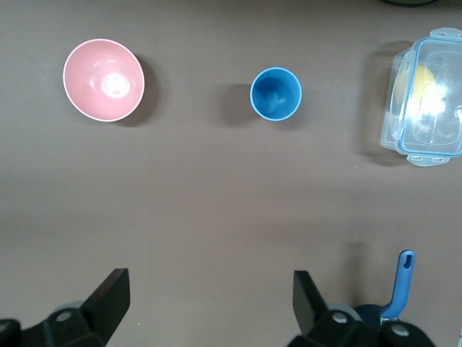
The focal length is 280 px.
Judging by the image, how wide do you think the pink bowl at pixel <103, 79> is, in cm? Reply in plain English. To fit around the pink bowl at pixel <103, 79>, the fingers should spread 13.5 centimeters.
